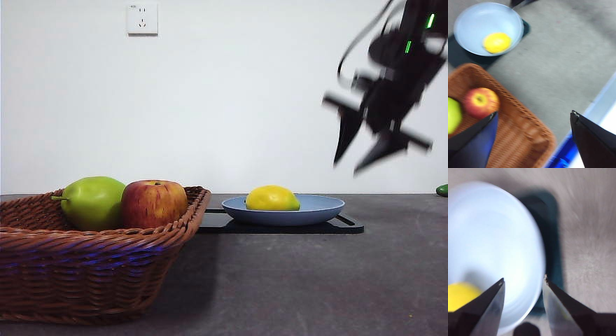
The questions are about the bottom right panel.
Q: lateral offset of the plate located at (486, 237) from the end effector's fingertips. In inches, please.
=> 2.2 inches to the left.
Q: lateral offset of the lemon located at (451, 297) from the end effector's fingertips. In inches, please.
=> 3.6 inches to the left.
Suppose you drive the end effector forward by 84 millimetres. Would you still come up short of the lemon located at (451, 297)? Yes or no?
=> No.
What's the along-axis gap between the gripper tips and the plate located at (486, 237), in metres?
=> Roughly 0.117 metres.
